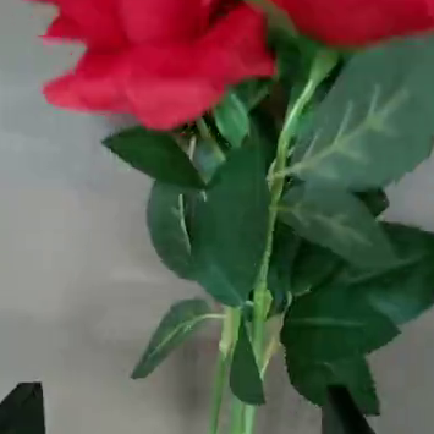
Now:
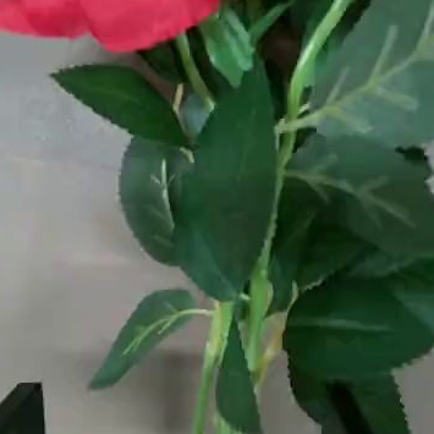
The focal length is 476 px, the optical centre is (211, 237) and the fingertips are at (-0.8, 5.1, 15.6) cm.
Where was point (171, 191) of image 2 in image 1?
[188, 220]
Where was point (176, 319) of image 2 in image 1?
[195, 322]
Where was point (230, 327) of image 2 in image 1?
[239, 327]
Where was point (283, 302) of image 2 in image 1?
[280, 306]
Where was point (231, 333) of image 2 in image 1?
[240, 332]
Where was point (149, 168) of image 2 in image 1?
[170, 201]
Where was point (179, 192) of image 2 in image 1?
[198, 222]
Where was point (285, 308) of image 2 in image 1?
[282, 311]
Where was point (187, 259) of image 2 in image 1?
[202, 275]
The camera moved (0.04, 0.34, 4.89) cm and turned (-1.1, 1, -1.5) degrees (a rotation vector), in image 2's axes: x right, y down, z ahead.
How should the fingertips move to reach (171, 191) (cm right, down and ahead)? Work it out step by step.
In image 1: (188, 220)
Lens distortion: small
With the camera's turn undone = (188, 220) rotated by (1.1, -1, 1.5) degrees = (180, 210)
Shift in y = 210 - 191 = 19 px
Pixels from centre = 210 - 237 = -27 px
Depth = (focal length * move down - pixels from centre * move ahead) / shift = (476 * 0.34 - (-27) * 4.89) / 19 = (161.84 - (-132.03)) / 19 = 293.87 / 19 = 15.5 cm
Right of the camera = (x - centre x) * depth / focal length = (171 - 211) * 15.5 / 476 = -1.3 cm
Down from the camera = (y - centre y) * depth / focal length = (191 - 237) * 15.5 / 476 = -1.5 cm
Offset = (right, down, depth) - fingertips = (-1.3, -1.5, 15.5) - (-0.8, 5.1, 15.6) = (-0.5, -6.6, -0.1) cm
If I closed now, would that point be between the fingertips? no
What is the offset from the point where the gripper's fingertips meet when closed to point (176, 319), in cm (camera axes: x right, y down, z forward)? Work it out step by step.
In image 1: (195, 322)
Lens distortion: small
With the camera's turn undone = (195, 322) rotated by (1.1, -1, 1.5) degrees = (185, 312)
Shift in x = 185 - 176 = 9 px, too small to triangulate
Depth: about 17.7 cm
Right of the camera = (x - centre x) * depth / focal length = (176 - 211) * 17.7 / 476 = -1.3 cm
Down from the camera = (y - centre y) * depth / focal length = (319 - 237) * 17.7 / 476 = 3.0 cm
Offset = (right, down, depth) - fingertips = (-1.3, 3.0, 17.7) - (-0.8, 5.1, 15.6) = (-0.5, -2.1, 2.1) cm
If I closed now, would that point be between the fingertips? no
